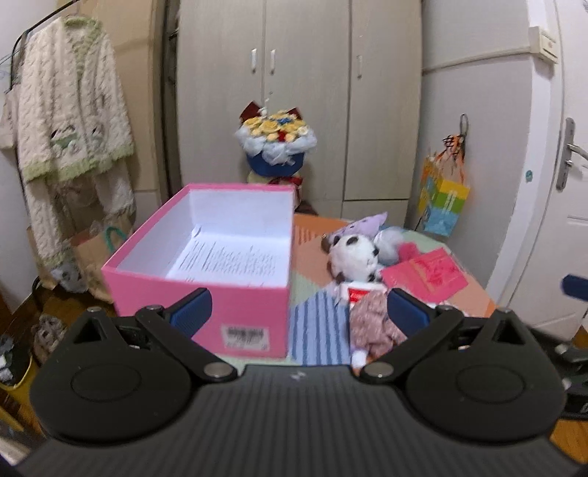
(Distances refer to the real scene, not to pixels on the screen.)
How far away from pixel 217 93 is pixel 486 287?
1206mm

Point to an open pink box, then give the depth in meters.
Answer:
(245,308), 0.251 meters

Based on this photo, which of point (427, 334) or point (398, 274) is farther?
point (398, 274)

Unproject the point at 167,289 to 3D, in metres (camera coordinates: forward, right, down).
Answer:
(0.244, -0.127, 0.062)

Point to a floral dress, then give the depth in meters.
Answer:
(375,325), 0.271 meters

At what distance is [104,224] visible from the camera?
3.349ft

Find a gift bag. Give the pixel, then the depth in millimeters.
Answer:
(443, 201), 818 millimeters

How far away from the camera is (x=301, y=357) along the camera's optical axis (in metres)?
0.30

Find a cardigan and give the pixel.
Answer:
(70, 121)

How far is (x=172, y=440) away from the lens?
1.40 inches

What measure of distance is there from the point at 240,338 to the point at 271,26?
110.4 cm

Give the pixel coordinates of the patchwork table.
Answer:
(316,330)

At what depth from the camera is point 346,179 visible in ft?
3.95

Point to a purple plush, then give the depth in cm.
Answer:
(367, 224), 48.1 cm

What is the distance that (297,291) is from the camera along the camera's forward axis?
411mm

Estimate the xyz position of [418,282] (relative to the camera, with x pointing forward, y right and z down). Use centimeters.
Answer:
(39.8, 19.2, 8.9)

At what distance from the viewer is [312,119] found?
1073 mm

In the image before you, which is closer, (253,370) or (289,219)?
(253,370)

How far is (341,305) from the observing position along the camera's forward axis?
38.1 centimetres

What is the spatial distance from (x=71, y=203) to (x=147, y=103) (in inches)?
28.16

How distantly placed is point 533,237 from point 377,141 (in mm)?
767

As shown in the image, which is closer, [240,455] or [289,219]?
[240,455]

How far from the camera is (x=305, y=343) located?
31.7 cm
